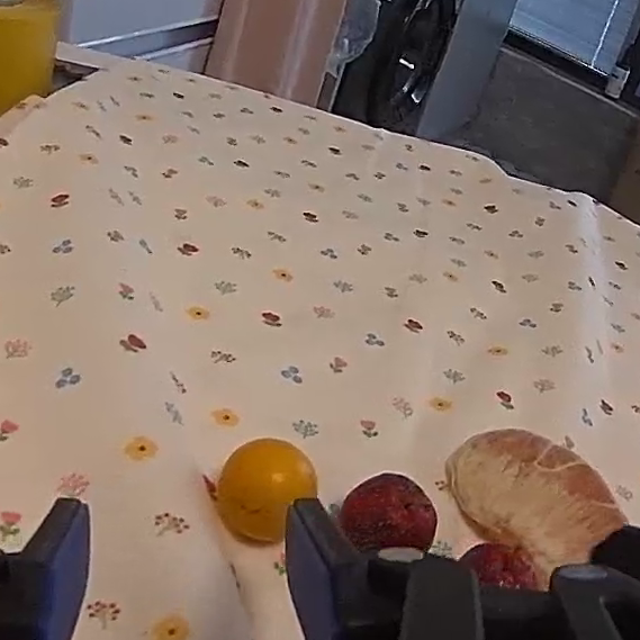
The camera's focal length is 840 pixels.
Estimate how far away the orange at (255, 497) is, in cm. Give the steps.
True size ≈ 2.6 cm
Edges: (231, 528), (296, 446)
Apparent size = √((296 − 231)² + (528 − 446)²) = 105 px
Distance from the camera = focal length × true size / apparent size = 840 × 2.6 / 105 = 20.8 cm
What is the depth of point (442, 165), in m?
0.458
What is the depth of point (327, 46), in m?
1.239
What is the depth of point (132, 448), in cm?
20.4
